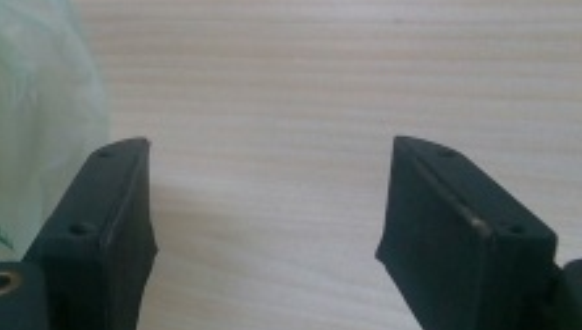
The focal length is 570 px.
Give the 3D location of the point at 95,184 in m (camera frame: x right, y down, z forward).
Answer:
(-0.030, 0.003, 0.084)

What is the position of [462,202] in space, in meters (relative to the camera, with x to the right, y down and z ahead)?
(0.023, 0.005, 0.082)

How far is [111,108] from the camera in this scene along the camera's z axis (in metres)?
0.29

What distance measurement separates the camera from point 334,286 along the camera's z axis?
23.5cm

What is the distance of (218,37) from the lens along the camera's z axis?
0.29 meters

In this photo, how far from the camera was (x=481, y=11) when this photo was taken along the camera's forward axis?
0.28 metres

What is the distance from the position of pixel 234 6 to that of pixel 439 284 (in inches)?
9.60

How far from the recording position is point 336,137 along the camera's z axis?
0.26m

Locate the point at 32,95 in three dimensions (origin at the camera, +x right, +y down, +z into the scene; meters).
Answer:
(-0.076, -0.020, 0.158)

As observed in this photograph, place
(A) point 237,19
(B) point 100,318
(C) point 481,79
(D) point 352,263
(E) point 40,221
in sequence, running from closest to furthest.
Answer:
1. (B) point 100,318
2. (E) point 40,221
3. (D) point 352,263
4. (C) point 481,79
5. (A) point 237,19

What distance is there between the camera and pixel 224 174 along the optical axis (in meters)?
0.26

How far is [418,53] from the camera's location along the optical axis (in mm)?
274

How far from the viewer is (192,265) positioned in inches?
9.66

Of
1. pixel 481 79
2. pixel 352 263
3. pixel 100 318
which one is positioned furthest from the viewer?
pixel 481 79

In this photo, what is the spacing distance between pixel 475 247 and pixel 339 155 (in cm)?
18.1

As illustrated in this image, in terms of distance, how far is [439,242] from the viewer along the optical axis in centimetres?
8.7

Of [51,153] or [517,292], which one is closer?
[517,292]

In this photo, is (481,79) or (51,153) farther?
(481,79)

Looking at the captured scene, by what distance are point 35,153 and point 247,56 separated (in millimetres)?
146

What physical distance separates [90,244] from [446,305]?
5.0 centimetres

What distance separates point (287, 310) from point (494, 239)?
16.8 centimetres

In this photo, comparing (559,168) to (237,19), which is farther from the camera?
(237,19)

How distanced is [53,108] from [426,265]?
121 millimetres
